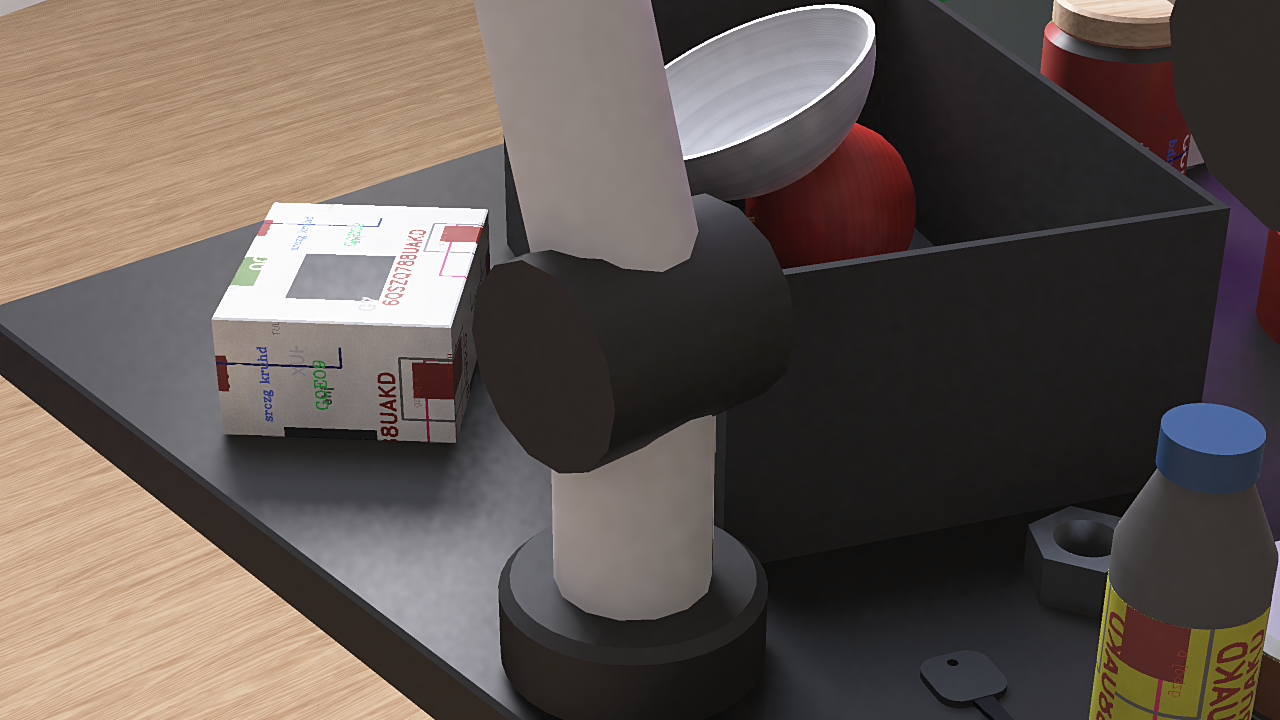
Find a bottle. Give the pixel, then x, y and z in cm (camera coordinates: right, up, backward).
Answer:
[1189, 577], at (16.0, -6.3, -61.7)

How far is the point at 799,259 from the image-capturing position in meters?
0.94

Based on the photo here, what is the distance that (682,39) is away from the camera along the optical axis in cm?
101.6

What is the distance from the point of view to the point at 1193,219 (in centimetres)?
78.7

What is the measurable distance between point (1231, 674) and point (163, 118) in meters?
2.99

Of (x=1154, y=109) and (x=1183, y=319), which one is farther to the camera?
(x=1154, y=109)

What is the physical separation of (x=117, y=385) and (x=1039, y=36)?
2.125 ft

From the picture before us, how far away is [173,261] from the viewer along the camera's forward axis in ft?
3.35

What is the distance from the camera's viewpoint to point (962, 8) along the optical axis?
4.430 ft

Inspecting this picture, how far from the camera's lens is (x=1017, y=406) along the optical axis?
801mm

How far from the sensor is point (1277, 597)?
71.6cm

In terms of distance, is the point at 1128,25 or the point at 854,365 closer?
the point at 854,365

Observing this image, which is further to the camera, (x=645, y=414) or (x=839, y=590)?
(x=839, y=590)

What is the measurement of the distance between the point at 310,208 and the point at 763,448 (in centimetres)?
27.7

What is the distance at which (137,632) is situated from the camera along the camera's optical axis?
7.184 feet

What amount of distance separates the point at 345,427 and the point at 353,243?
0.09 meters

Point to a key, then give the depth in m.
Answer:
[966,682], 0.726 m

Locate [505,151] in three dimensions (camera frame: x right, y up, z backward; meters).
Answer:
(-0.064, 0.100, -1.014)

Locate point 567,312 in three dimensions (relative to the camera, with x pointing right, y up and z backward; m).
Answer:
(-0.022, 0.014, -0.639)
